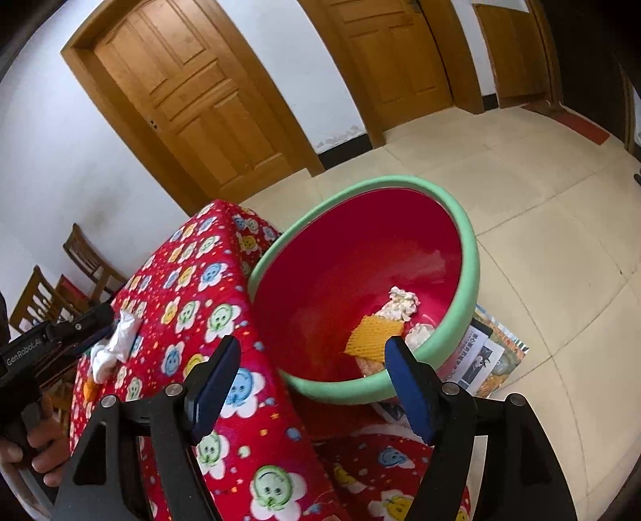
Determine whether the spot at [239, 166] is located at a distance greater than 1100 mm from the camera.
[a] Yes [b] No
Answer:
a
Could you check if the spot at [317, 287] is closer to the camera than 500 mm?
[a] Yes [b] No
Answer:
a
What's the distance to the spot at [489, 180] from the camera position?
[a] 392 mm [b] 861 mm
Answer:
b
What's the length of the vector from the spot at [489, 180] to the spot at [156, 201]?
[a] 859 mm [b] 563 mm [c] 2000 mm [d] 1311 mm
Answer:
c
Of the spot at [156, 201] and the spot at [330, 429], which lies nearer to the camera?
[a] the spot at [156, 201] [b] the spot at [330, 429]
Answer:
b
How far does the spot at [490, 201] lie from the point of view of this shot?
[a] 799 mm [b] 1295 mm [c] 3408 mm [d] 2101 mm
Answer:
a
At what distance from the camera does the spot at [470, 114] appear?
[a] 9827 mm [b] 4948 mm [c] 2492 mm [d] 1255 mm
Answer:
d
